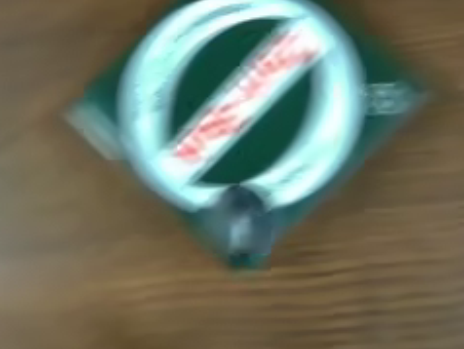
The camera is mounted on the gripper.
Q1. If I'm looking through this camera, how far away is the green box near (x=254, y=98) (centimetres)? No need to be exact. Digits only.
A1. 16

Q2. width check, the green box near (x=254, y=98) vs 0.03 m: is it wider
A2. yes

